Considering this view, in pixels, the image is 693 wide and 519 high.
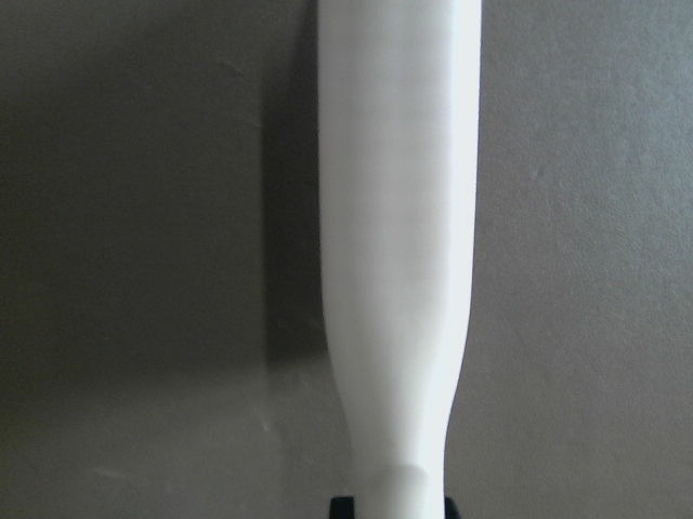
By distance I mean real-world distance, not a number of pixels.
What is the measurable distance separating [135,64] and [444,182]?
124 millimetres

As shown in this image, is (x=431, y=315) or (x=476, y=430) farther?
(x=476, y=430)

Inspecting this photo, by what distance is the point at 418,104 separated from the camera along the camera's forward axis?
0.12 metres

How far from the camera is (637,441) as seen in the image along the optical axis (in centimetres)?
20.1

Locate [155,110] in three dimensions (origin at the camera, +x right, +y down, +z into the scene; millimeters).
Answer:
(-69, -53, 179)

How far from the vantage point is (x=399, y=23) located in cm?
11.8

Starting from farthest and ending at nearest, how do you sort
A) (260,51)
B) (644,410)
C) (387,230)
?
(644,410)
(260,51)
(387,230)

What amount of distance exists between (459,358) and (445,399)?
1.1cm

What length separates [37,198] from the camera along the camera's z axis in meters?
0.18

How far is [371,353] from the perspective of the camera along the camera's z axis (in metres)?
0.12

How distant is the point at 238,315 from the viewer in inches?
7.38

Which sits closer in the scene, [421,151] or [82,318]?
[421,151]

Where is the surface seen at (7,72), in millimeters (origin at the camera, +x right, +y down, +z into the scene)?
(-120, -65, 175)

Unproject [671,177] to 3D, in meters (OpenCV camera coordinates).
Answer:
(0.124, -0.031, 0.191)

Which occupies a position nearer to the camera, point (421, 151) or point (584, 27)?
point (421, 151)

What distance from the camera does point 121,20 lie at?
17.5cm

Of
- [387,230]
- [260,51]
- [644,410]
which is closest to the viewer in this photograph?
[387,230]

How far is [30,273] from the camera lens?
7.16 inches

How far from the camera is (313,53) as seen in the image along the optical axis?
179 millimetres

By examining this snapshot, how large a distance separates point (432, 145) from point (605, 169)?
10.6cm

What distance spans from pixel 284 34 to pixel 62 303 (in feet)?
0.42

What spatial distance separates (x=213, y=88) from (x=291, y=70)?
29 mm

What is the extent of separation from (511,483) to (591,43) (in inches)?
6.78
